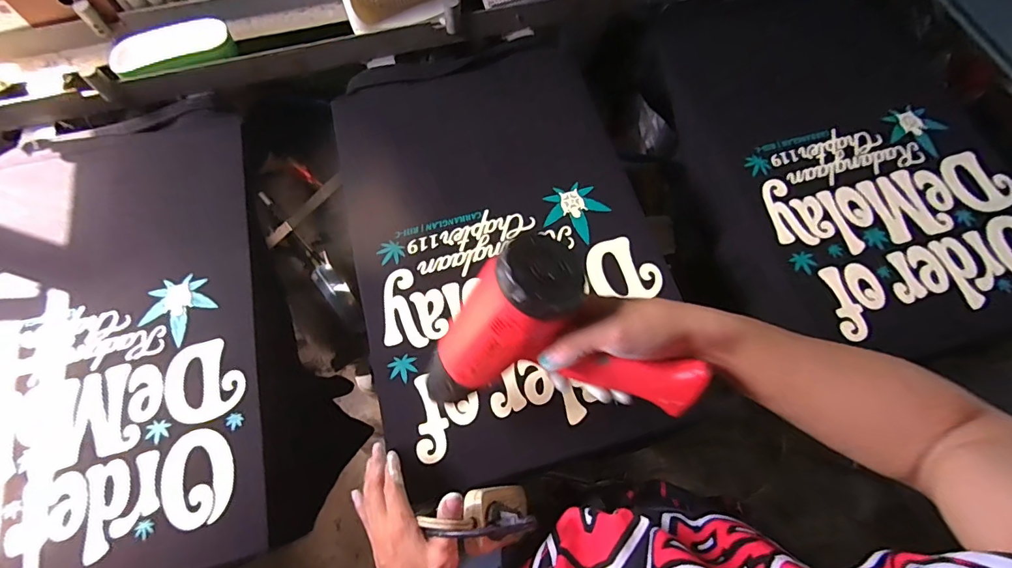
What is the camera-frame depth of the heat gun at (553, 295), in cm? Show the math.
Opposite edges: (430, 360), (711, 378)
Actual size across the line of sight ≈ 23.6 cm
Apparent size = √((711 − 430)² + (378 − 360)²) = 282 px
Focal length ≈ 460 px
Distance from the camera = focal length × actual size ÷ apparent size = 460 × 23.6 ÷ 282 = 38.5 cm
